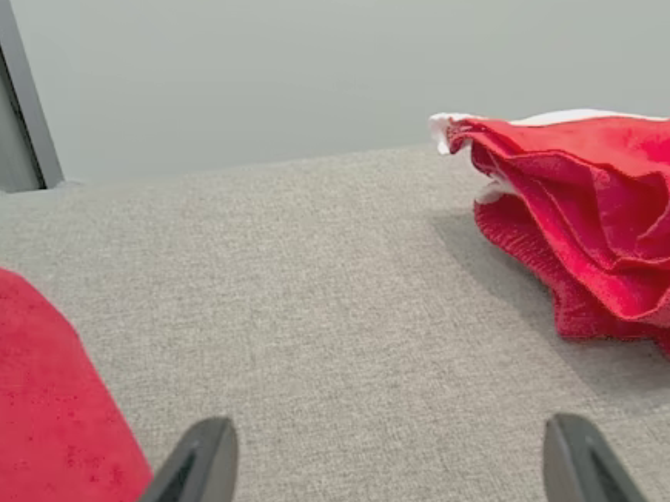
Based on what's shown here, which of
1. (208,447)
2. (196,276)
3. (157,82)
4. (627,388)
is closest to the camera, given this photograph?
(208,447)

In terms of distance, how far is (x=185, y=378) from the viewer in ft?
0.839

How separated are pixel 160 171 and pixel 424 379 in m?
0.596

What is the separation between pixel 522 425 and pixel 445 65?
0.617m

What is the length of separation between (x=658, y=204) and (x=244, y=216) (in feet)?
0.681

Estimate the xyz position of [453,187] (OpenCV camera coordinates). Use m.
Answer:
(0.060, -0.032, 0.395)

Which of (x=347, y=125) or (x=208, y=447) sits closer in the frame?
(x=208, y=447)

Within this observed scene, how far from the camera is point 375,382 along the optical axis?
9.79 inches

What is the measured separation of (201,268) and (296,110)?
19.27 inches

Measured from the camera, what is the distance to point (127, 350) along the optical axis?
10.75 inches

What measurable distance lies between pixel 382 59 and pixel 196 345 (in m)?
0.563

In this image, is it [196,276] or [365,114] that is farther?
[365,114]

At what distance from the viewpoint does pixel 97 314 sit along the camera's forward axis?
0.973 feet

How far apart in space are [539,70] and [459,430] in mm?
654

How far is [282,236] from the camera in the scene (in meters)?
0.351

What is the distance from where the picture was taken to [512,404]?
9.27 inches

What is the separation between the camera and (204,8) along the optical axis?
737mm

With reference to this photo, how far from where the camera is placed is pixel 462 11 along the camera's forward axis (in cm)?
77.3

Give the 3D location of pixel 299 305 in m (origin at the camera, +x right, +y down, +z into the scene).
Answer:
(-0.014, 0.021, 0.294)

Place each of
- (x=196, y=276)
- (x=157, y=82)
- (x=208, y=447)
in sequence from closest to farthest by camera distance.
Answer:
(x=208, y=447)
(x=196, y=276)
(x=157, y=82)

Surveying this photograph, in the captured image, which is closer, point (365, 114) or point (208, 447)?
point (208, 447)

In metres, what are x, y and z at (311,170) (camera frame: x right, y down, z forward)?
(-0.013, -0.044, 0.443)

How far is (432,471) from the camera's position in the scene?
0.212 metres
